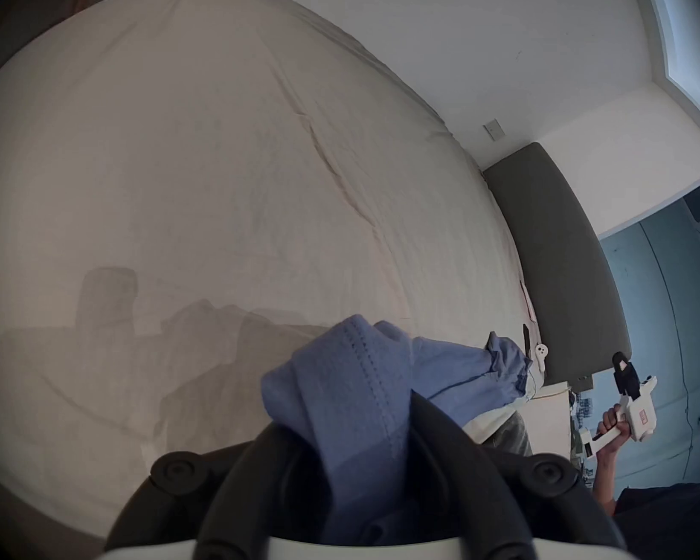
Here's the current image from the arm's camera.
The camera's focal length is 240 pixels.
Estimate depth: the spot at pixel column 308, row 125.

about 31.5 centimeters

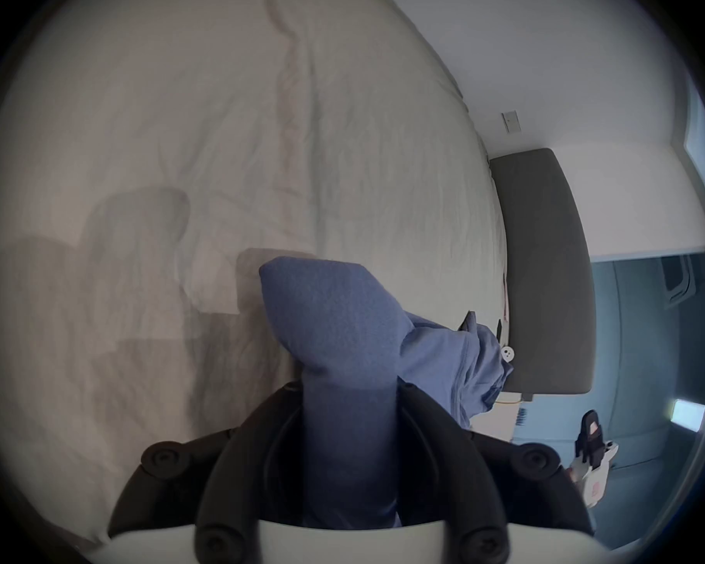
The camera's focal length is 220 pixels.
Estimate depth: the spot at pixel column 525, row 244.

about 93.9 centimeters

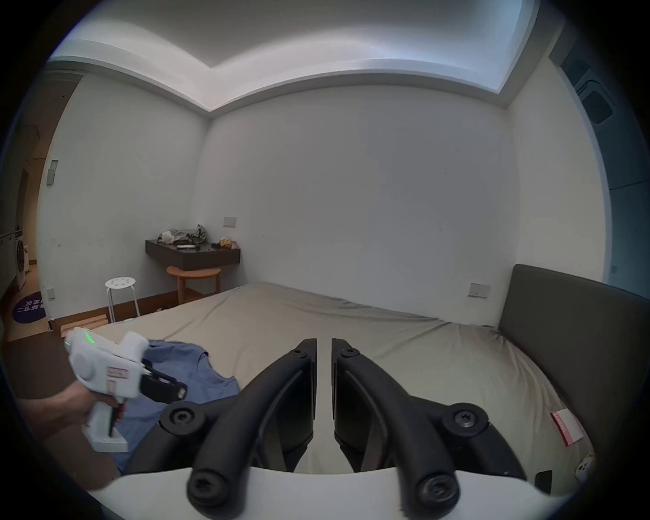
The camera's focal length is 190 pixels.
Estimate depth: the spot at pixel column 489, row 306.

about 103.8 centimeters

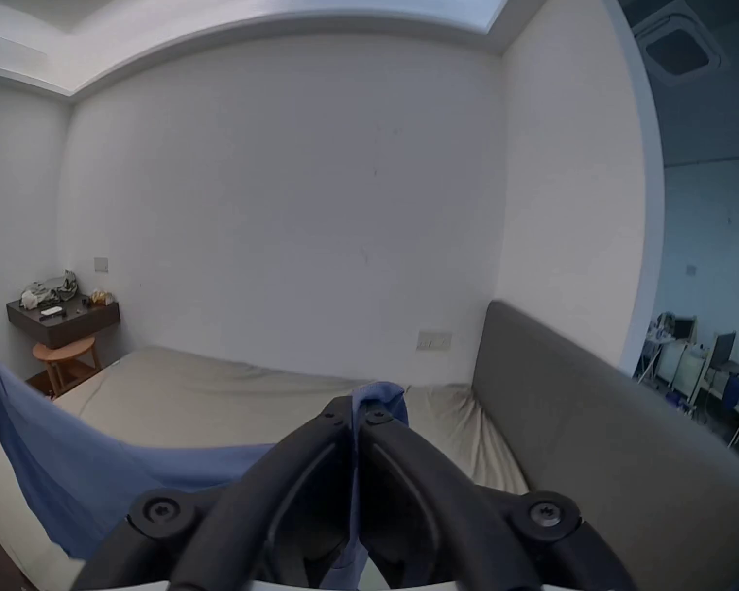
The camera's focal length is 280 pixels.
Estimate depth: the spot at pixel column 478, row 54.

about 103.6 centimeters

